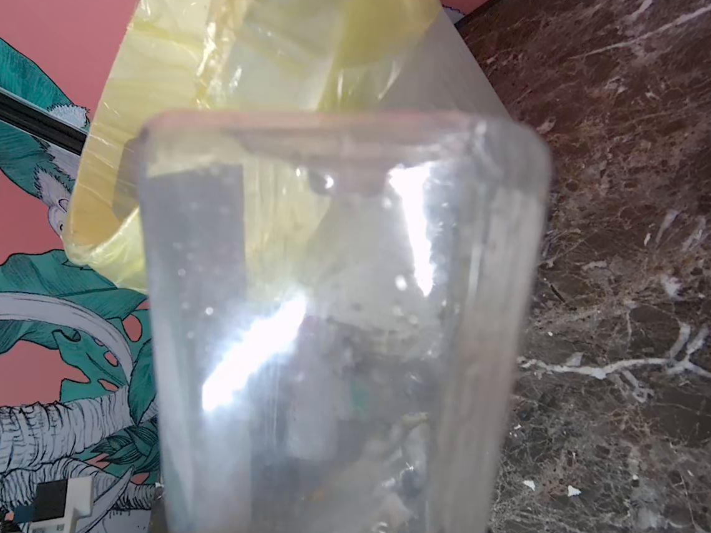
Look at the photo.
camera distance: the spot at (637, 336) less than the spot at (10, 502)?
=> Yes
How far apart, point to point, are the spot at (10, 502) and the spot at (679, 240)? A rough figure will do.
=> Around 82cm
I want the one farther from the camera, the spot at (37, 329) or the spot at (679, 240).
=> The spot at (37, 329)
